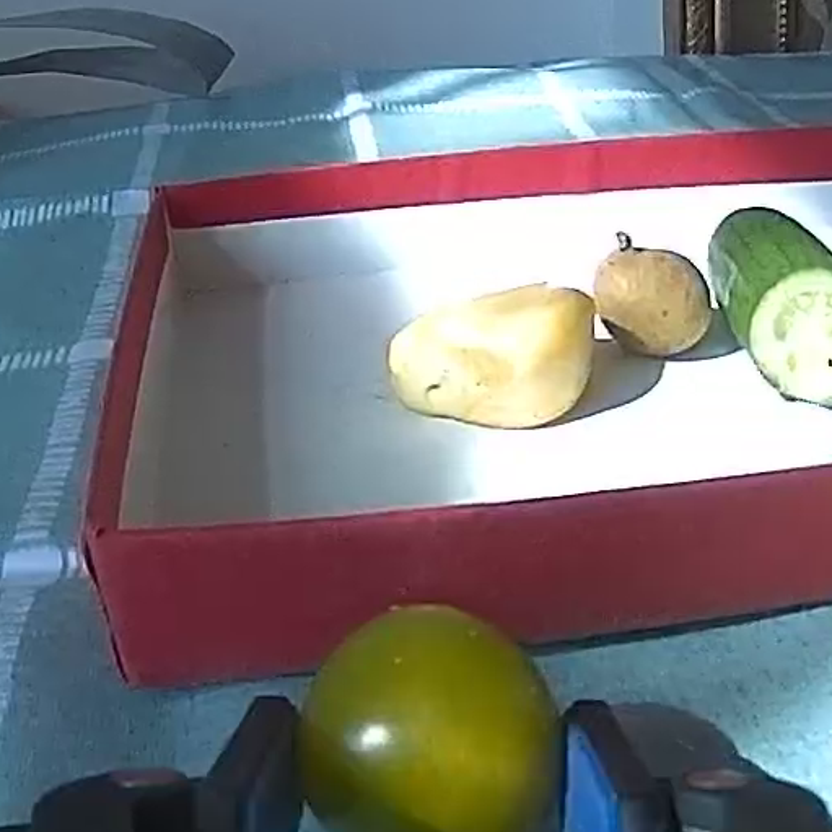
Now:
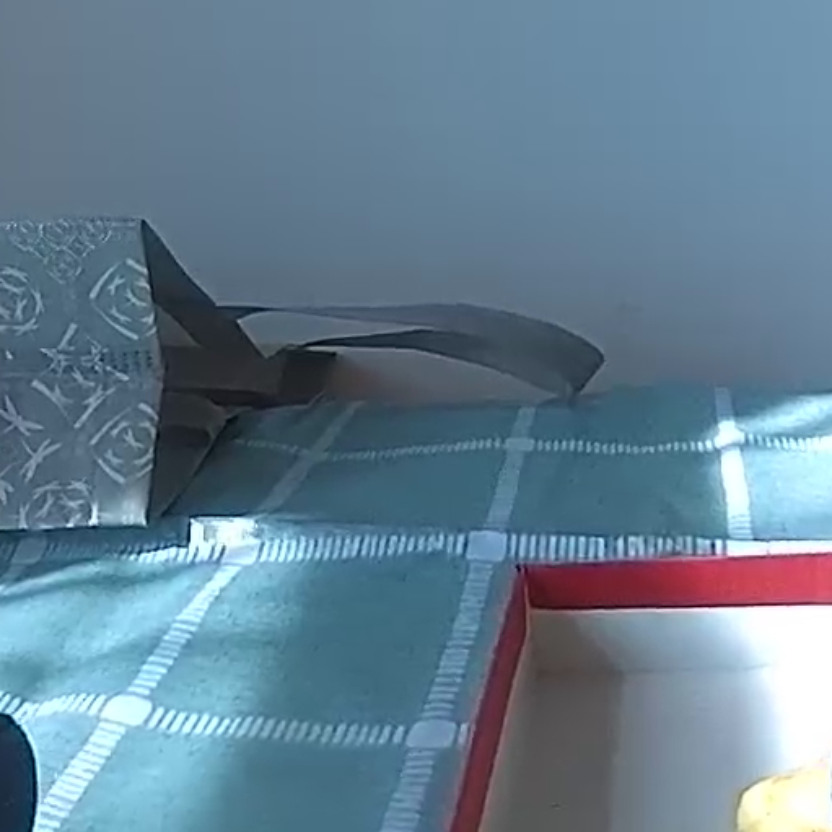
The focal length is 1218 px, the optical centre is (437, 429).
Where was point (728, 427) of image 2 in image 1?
[355, 99]
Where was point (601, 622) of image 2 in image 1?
[239, 235]
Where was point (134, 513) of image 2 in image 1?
out of view
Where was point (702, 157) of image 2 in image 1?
out of view
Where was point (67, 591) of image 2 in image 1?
out of view
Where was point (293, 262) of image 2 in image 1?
out of view
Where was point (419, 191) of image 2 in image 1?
out of view
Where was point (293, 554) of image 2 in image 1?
out of view
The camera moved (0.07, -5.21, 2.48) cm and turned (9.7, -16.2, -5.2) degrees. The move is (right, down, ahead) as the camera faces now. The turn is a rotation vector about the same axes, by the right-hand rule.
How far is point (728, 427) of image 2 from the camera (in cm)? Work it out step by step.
Same point in image 1: (355, 99)
Lens distortion: too large to triangulate
Depth by eye ≈ 51.2 cm
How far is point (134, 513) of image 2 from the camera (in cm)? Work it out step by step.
Same point in image 1: out of view, so can't triangulate
Depth by eye ≈ 43.7 cm
